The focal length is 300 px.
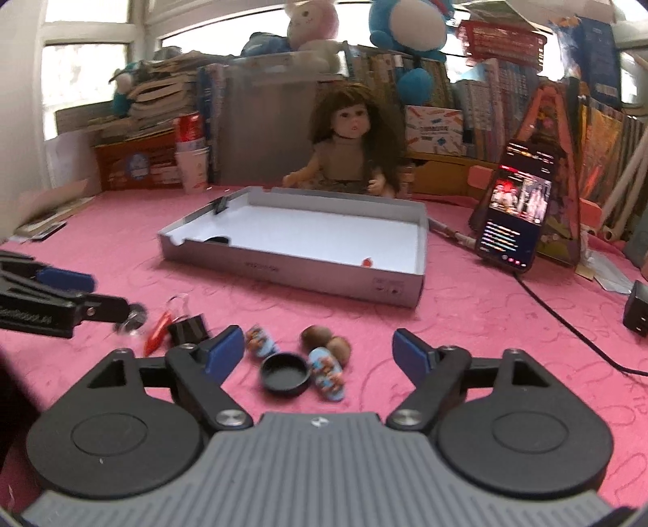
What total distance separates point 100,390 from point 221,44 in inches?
39.77

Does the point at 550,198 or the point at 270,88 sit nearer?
the point at 550,198

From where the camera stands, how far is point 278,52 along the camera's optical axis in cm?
57.9

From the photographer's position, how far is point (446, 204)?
1.834 feet

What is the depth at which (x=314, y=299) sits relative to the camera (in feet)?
0.914

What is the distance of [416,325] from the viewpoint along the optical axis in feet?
0.799

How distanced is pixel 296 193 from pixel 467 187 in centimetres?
34.7

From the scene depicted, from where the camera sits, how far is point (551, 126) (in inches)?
11.31

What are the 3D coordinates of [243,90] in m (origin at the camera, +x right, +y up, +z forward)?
(-0.174, 0.382, 0.598)

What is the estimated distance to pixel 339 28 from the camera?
57.8cm

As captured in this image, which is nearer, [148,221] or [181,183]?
[148,221]

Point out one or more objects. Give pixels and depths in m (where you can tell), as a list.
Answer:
- grey shallow box [284, 268]: 0.286 m
- cable [567, 320]
- printed capsule [327, 374]: 0.185 m
- black cap [284, 372]: 0.194 m
- lit phone [516, 211]: 0.315 m

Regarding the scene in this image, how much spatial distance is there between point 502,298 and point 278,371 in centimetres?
23.6

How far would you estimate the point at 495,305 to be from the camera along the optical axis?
263 millimetres

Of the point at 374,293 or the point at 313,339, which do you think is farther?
the point at 374,293

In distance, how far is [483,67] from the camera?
1.532 ft

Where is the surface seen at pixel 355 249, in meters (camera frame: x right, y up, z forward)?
(0.043, 0.010, 0.369)

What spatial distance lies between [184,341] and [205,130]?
57.7 cm
